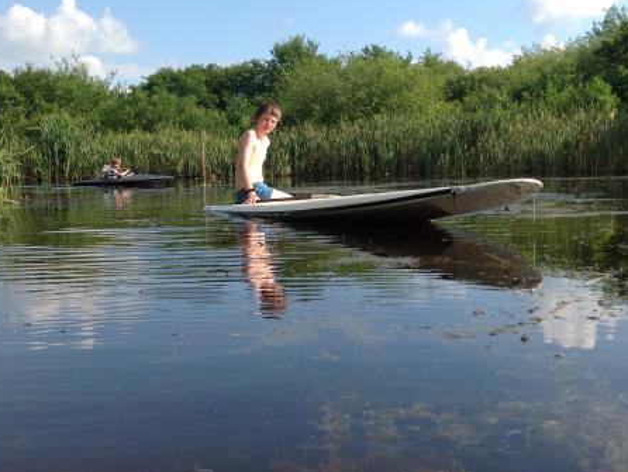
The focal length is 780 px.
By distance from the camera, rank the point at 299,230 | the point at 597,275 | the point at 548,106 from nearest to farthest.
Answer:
the point at 597,275, the point at 299,230, the point at 548,106

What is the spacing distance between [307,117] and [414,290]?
41536mm

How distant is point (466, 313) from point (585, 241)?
3261mm

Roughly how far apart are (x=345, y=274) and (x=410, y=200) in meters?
2.30

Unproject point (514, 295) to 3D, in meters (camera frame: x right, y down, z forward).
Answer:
(1.14, 0.34, 4.41)

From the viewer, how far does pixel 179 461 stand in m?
2.17

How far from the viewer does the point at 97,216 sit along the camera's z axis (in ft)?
37.1

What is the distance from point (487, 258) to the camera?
588 cm

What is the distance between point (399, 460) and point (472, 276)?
9.95ft

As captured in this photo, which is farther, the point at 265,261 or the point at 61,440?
the point at 265,261

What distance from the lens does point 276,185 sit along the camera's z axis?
20.5 meters

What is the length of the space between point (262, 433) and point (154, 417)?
0.39 meters

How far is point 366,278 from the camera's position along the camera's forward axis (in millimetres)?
5132

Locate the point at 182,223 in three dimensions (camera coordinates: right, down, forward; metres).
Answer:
(-1.64, -0.16, 9.74)

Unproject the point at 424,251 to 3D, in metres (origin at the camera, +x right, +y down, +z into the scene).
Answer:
(0.91, 0.13, 6.40)

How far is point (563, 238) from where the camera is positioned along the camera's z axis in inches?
277

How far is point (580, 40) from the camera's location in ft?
188

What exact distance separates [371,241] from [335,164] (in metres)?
18.3

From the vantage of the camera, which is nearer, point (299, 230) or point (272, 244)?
point (272, 244)

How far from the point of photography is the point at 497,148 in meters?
21.3

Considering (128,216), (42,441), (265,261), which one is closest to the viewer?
(42,441)

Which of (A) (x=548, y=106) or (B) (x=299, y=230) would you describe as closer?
(B) (x=299, y=230)

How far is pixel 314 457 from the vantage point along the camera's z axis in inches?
85.6
